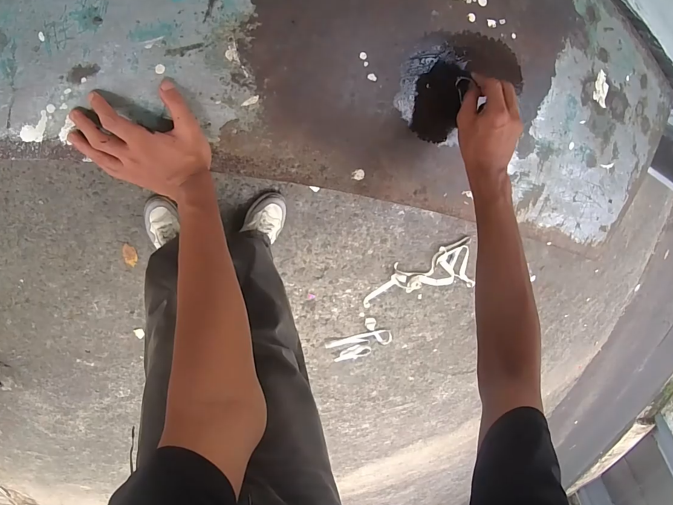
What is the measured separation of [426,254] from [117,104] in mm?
1182

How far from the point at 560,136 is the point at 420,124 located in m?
0.27

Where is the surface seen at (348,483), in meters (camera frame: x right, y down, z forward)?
(0.151, 1.906, 2.669)

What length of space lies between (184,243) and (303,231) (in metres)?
0.79

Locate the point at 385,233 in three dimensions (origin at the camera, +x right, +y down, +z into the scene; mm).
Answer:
(163, -65, 1229)

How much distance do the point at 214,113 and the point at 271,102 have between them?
0.203 feet

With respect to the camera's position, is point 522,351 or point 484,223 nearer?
point 522,351

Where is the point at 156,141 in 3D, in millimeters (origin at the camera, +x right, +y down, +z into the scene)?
(-176, -117, 331)

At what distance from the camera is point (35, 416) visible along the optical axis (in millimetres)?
1230

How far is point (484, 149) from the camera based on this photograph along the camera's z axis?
0.39 metres

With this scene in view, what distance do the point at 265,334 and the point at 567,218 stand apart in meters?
0.65

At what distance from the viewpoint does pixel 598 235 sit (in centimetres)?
70.8

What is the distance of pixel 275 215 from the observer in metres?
1.03

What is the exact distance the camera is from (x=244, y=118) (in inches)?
14.79

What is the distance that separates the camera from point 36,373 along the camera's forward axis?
1.10m

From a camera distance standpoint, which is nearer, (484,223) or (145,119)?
(145,119)

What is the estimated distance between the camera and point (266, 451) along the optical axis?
0.52 m

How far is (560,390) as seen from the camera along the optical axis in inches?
129.93

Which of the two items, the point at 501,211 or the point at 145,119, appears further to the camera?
the point at 501,211

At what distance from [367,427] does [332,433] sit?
23.0 centimetres

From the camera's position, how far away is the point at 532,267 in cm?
161.8
